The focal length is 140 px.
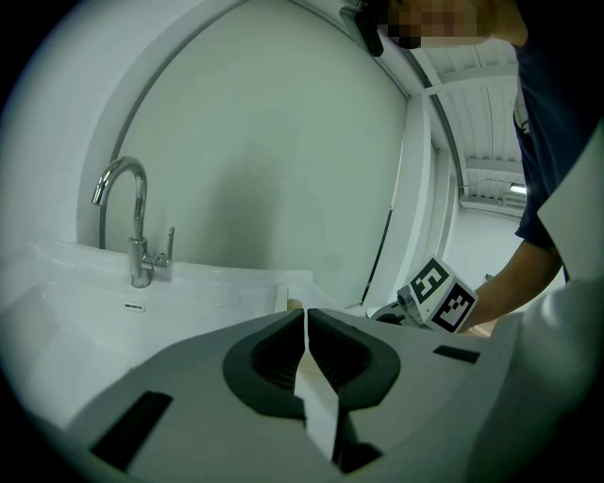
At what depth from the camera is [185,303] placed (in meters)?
0.25

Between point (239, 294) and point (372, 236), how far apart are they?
0.88 m

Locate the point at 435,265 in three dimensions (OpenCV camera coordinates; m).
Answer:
(0.170, 0.033, 0.143)

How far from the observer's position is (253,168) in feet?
1.55

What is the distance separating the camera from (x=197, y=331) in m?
0.25

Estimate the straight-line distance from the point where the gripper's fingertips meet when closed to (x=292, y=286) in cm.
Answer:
38.4

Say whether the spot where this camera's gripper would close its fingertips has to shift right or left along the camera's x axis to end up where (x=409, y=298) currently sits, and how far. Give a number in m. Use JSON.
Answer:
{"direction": "right", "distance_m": 0.140}

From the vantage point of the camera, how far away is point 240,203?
1.571ft

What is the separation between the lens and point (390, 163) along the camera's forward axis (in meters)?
0.88

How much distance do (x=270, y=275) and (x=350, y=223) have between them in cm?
54.7

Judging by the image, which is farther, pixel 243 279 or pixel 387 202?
pixel 387 202

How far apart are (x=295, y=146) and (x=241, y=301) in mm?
596

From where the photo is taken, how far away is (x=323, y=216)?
2.222ft

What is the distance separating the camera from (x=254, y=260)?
0.55 meters

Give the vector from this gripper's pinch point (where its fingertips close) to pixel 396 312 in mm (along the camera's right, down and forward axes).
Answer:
(141, 62, 79)

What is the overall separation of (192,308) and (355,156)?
93.2cm

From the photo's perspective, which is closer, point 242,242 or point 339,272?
point 242,242

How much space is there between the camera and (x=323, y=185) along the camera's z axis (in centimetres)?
63.8

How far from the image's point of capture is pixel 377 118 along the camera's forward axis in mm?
728

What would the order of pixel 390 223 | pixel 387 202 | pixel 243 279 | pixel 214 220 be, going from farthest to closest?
pixel 390 223, pixel 387 202, pixel 214 220, pixel 243 279

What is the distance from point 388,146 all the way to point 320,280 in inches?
41.21

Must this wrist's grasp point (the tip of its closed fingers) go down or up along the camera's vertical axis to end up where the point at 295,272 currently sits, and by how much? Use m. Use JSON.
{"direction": "down", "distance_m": 0.063}

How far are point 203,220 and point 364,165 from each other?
0.86 meters

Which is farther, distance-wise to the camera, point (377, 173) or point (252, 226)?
point (377, 173)

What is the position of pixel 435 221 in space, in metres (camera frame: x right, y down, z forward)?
(1.729, -0.248, 1.464)

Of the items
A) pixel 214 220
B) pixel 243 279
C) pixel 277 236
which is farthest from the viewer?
pixel 277 236

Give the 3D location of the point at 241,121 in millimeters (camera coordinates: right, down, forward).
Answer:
(-225, -431, 403)
